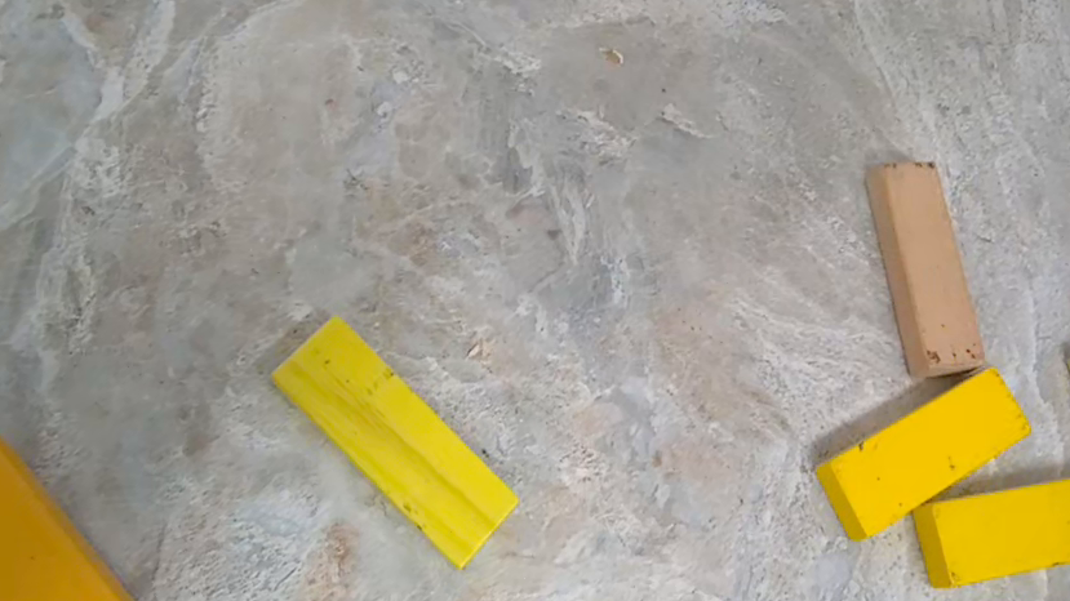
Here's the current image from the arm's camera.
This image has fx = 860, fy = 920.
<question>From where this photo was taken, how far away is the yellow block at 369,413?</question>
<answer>From the lens, the yellow block at 369,413 is about 290 mm away.</answer>
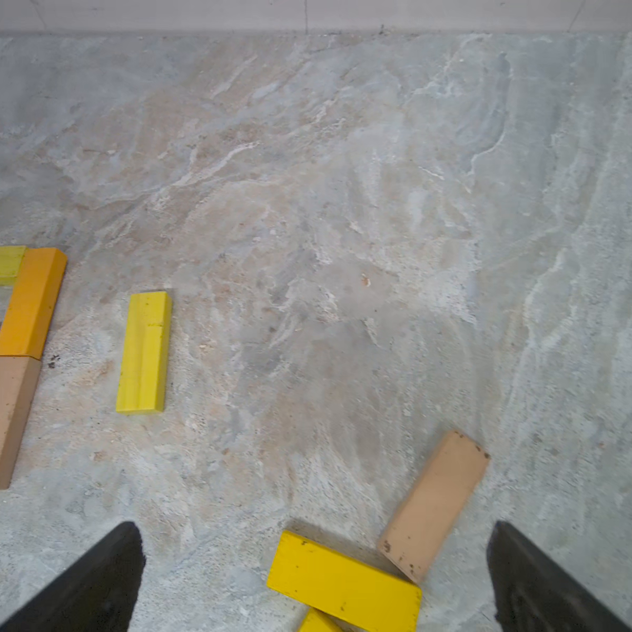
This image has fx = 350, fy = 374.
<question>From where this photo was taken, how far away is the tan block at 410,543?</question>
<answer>From the lens, the tan block at 410,543 is about 224 mm away.</answer>
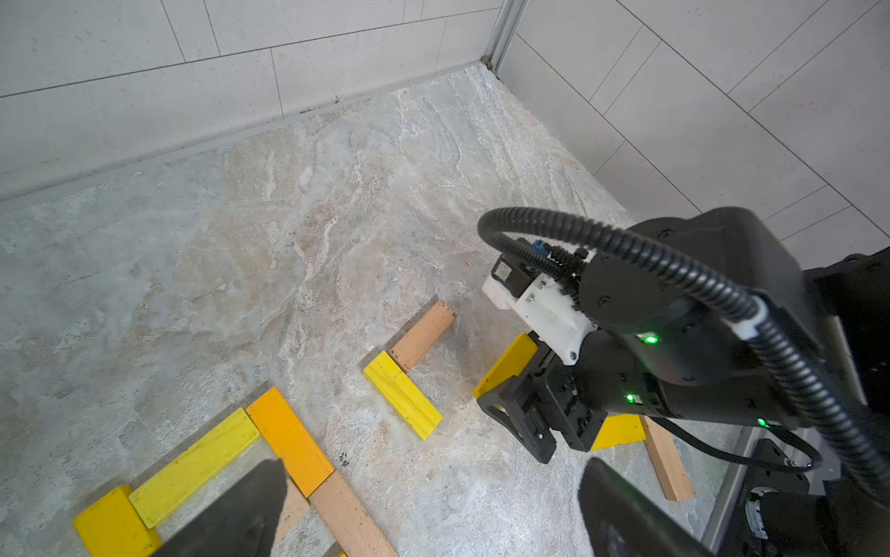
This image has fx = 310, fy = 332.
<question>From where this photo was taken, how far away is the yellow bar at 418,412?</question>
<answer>From the lens, the yellow bar at 418,412 is about 312 mm away.</answer>
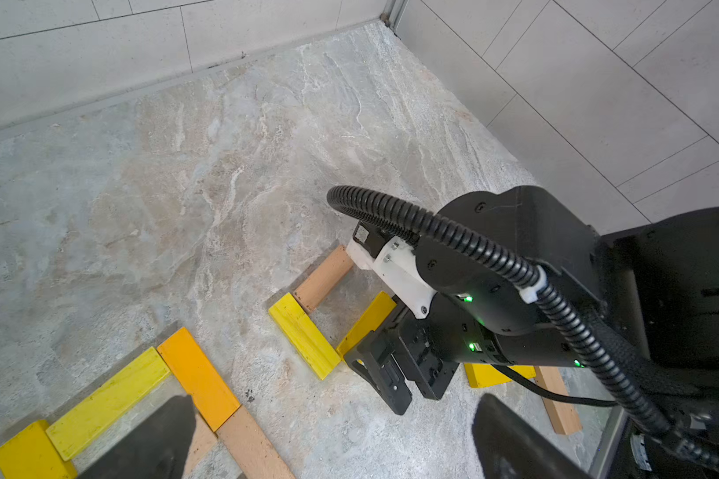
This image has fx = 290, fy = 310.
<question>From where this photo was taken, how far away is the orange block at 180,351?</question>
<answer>From the lens, the orange block at 180,351 is about 274 mm away.</answer>
